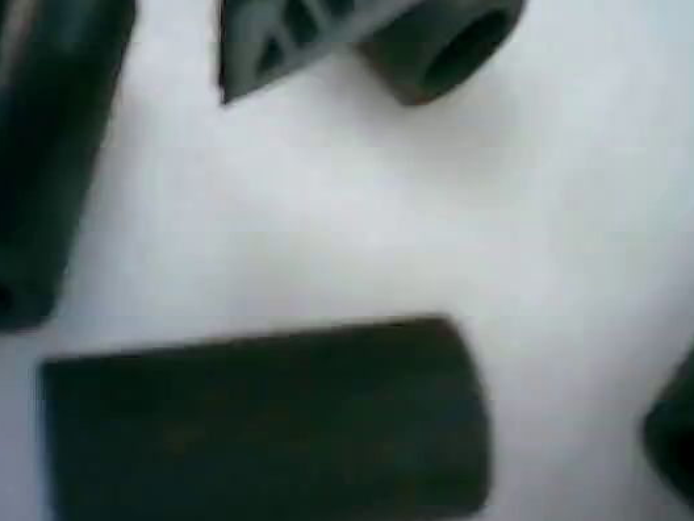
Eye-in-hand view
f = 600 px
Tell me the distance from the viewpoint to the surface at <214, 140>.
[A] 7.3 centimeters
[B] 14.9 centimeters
B
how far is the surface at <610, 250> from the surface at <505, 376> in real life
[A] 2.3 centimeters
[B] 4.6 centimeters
B
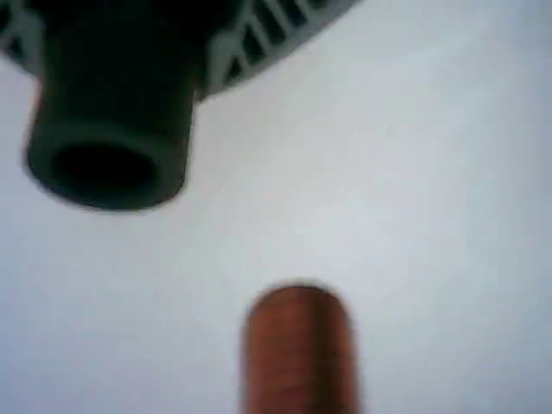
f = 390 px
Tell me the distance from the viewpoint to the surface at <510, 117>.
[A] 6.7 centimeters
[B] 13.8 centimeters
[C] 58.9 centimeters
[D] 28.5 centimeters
D
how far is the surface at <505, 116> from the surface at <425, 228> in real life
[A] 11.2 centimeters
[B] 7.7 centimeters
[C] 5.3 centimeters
A
